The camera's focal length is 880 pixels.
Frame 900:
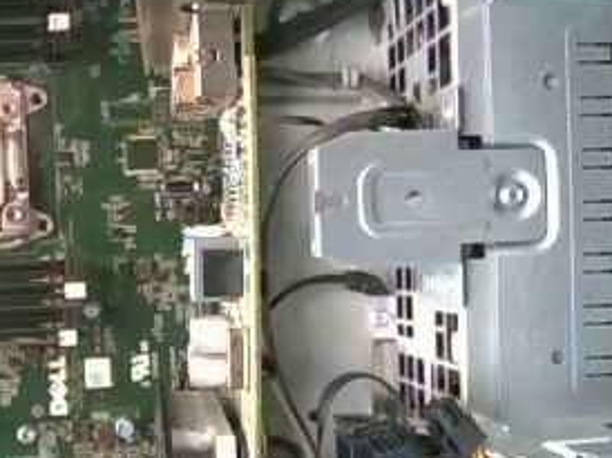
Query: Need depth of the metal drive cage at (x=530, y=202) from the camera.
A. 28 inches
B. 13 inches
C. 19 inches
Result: B
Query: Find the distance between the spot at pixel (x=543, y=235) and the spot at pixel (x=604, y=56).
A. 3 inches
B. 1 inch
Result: A
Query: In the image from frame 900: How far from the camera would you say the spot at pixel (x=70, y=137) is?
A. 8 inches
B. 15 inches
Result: B
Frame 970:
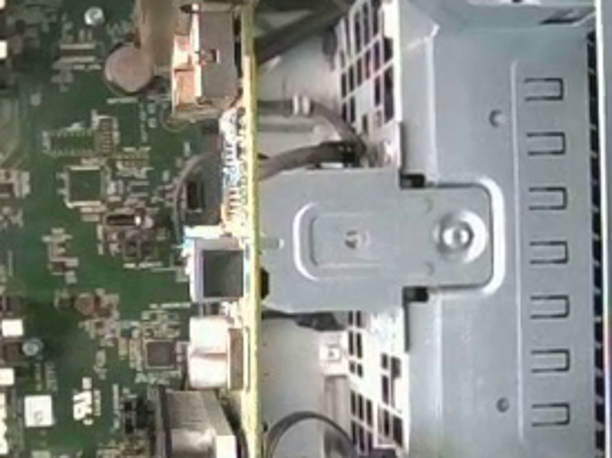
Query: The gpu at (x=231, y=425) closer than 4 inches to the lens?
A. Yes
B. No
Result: B
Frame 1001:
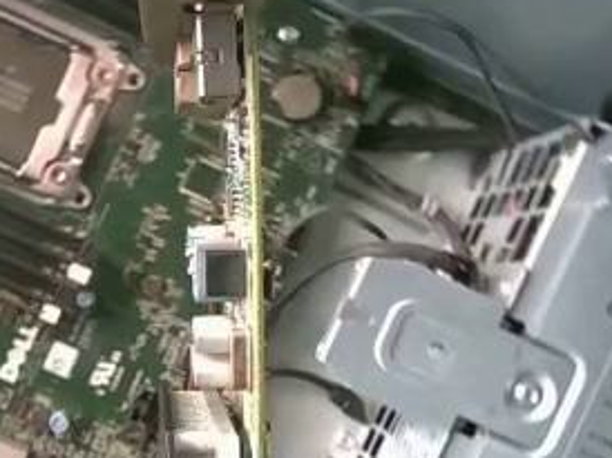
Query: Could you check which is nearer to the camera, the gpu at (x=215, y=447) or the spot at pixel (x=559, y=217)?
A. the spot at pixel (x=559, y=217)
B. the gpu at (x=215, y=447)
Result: B
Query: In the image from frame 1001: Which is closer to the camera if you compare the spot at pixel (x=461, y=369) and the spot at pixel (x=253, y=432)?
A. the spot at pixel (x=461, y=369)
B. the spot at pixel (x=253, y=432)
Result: B
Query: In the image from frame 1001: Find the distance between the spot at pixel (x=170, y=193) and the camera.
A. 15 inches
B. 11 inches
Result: A
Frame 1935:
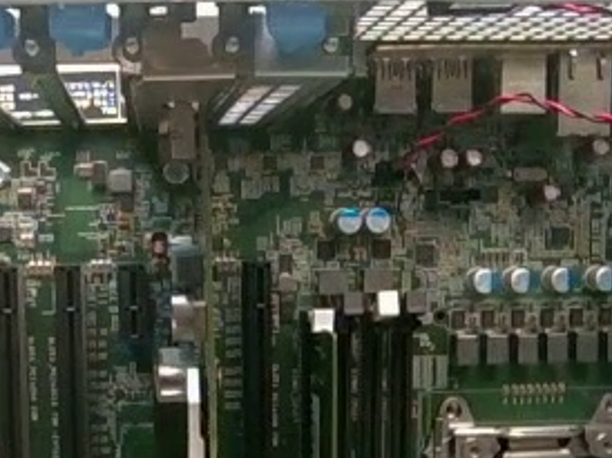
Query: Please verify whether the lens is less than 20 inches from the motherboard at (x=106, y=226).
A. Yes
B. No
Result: A
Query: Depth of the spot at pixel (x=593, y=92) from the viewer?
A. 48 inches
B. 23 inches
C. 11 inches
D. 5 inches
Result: C
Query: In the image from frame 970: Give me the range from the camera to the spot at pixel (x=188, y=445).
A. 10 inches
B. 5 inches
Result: B
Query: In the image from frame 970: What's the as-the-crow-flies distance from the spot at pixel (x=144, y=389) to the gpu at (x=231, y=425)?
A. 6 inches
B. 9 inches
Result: B
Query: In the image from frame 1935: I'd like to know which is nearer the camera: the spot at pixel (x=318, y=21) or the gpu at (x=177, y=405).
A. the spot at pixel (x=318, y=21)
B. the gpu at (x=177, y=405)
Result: A
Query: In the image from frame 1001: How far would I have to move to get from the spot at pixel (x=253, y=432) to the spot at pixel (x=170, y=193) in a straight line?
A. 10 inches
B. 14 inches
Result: A
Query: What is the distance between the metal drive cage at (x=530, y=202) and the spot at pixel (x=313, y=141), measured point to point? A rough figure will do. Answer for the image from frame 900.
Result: 3 inches
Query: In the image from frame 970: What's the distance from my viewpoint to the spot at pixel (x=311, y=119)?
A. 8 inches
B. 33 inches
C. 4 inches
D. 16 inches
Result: D
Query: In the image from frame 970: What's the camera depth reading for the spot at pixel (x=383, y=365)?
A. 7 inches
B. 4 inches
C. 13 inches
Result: C
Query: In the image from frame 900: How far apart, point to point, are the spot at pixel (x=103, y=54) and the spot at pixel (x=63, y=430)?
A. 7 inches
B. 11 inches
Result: A
